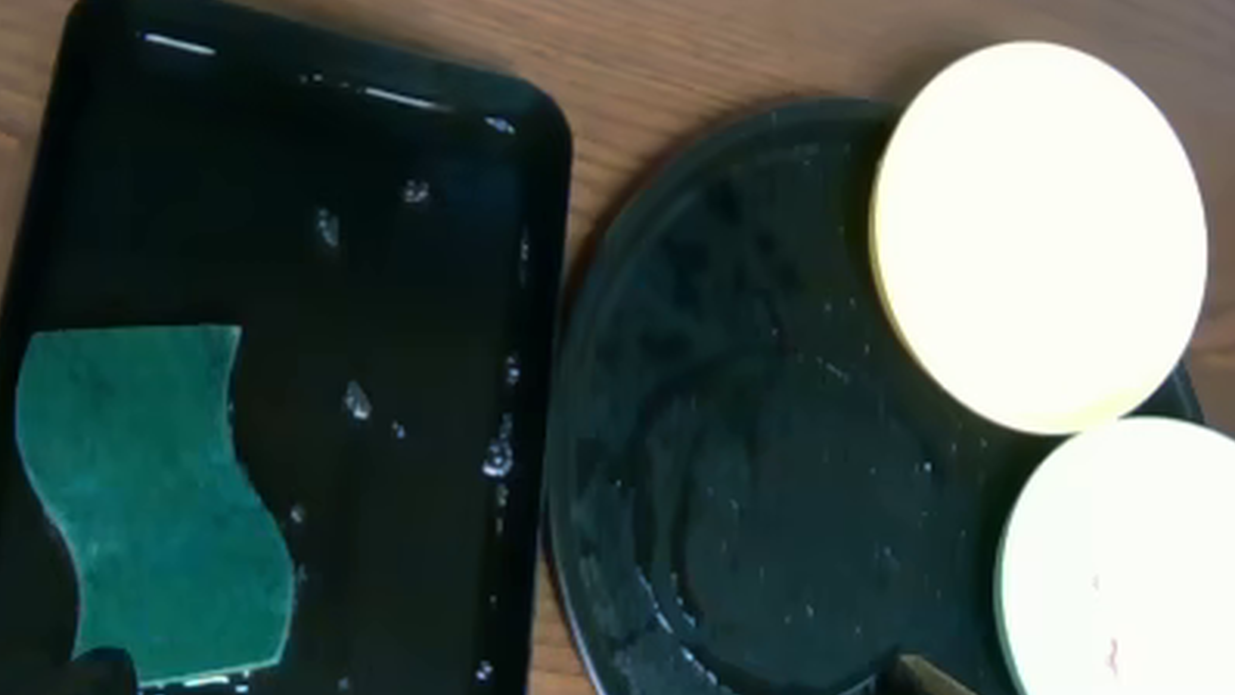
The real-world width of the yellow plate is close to 183 mm.
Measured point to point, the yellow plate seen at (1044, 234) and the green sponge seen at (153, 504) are 428 mm apart.
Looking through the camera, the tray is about 428 mm away.
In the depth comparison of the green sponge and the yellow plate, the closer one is the green sponge.
